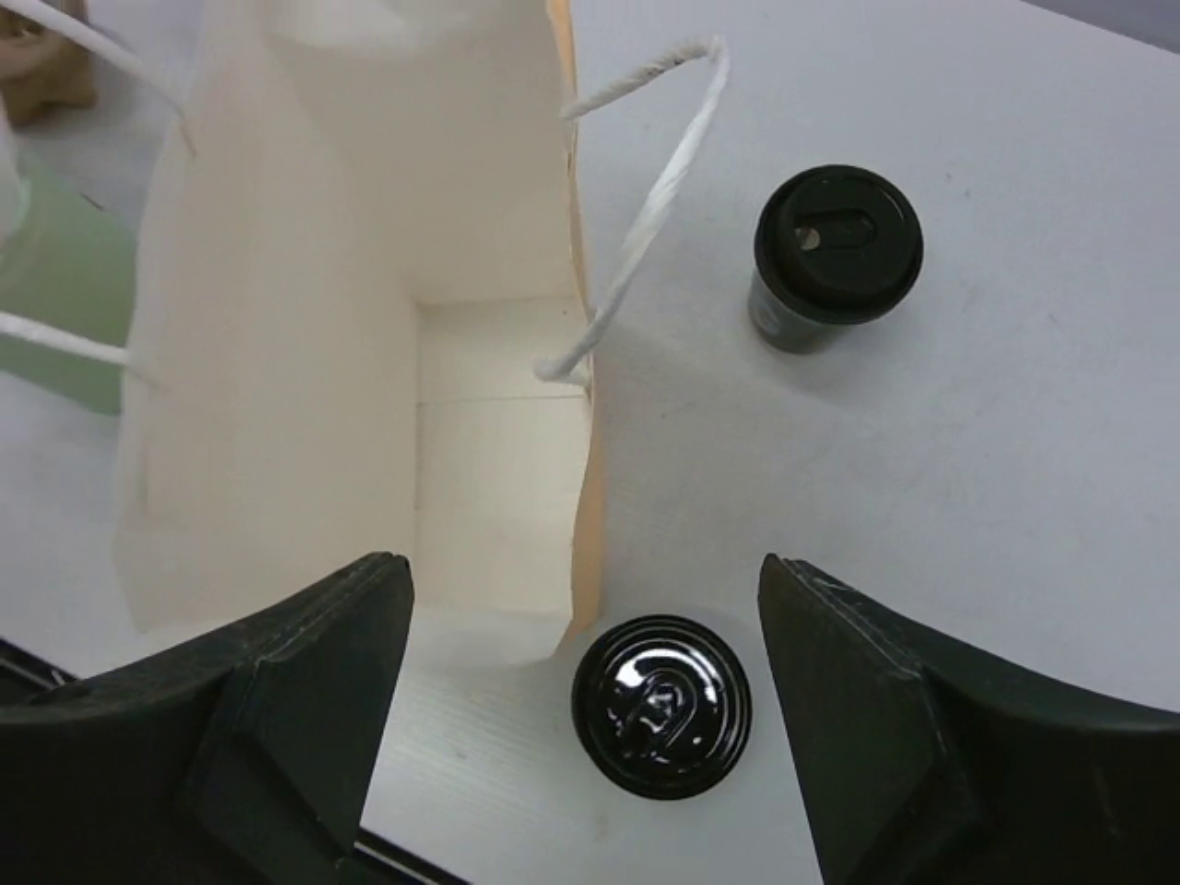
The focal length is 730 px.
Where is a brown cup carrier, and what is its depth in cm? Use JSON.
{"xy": [43, 65], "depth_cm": 45.6}
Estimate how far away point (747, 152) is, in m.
0.506
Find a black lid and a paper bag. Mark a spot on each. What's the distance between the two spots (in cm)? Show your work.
Black lid: at (660, 690), depth ≈ 37.5 cm
Paper bag: at (362, 271), depth ≈ 35.0 cm
Difference across the image ≈ 25.7 cm
Depth difference = 37.5 - 35.0 = 2.5 cm
Straight-line distance = √(difference across the image² + depth difference²) = √(25.7² + 2.5²) = 25.8 cm
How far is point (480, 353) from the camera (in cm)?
47.0
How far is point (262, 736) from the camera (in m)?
0.082
